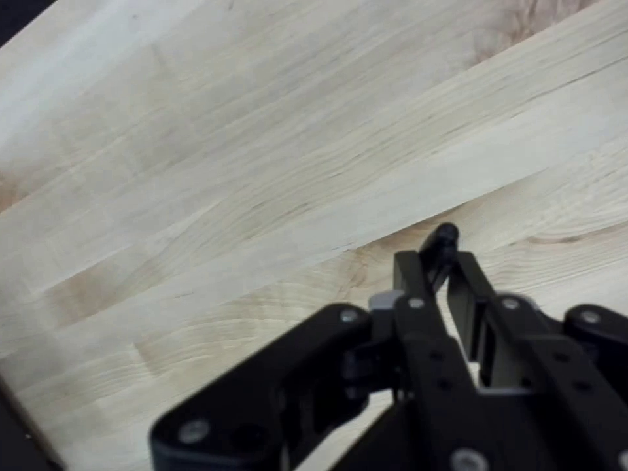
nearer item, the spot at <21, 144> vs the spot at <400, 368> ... the spot at <400, 368>
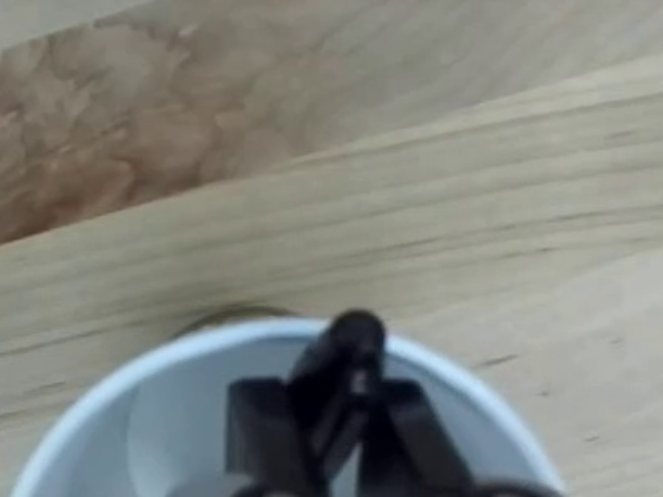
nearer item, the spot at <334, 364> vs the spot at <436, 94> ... the spot at <334, 364>
